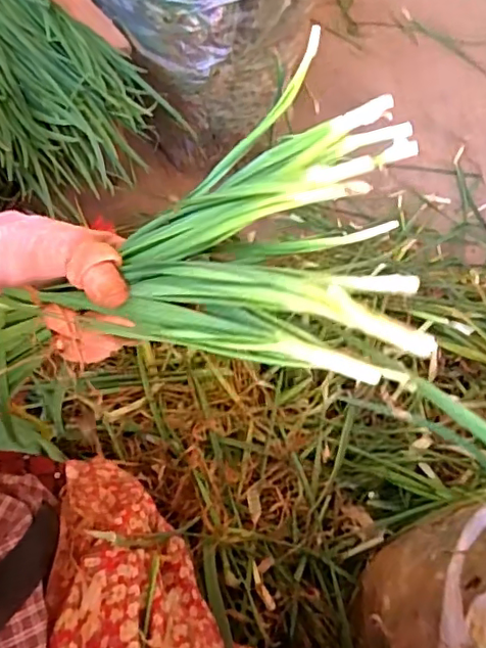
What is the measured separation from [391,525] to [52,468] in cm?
41.3

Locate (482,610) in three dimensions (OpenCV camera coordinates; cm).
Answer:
(14.8, 17.8, 37.2)

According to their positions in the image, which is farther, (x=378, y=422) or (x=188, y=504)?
(x=378, y=422)

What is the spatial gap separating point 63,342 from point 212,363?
0.413 metres

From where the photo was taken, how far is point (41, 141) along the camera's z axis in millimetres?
657

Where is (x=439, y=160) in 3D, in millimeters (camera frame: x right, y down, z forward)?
(391, -329, 1177)

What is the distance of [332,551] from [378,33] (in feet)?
3.923

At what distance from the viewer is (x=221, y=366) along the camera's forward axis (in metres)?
0.750

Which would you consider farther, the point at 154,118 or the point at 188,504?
the point at 154,118

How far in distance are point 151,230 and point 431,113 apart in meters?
1.076

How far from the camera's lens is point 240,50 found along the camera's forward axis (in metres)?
0.841

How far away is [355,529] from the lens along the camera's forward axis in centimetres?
69.6

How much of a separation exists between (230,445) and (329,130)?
1.518ft

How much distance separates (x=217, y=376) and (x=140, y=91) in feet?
1.288

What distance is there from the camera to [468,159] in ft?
3.881

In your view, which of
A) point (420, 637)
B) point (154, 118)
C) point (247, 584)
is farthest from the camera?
point (154, 118)

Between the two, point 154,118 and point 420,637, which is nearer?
point 420,637

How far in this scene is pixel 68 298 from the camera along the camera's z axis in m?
0.334

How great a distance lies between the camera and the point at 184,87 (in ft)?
2.838

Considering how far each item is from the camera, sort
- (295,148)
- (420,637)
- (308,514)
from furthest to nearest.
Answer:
(308,514) → (420,637) → (295,148)

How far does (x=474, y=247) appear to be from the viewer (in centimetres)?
105.1

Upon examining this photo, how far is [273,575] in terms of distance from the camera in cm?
63.1

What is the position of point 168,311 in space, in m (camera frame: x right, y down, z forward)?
(-0.040, -0.007, 0.303)
